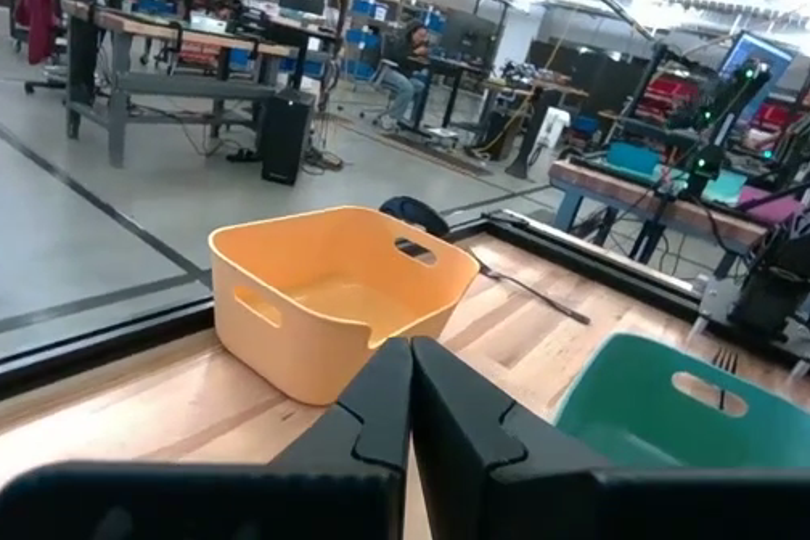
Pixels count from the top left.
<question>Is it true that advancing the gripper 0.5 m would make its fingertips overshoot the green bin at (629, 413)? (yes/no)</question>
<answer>yes</answer>
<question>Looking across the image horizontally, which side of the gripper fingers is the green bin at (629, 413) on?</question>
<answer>right</answer>
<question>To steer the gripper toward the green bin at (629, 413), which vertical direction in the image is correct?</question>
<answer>down</answer>
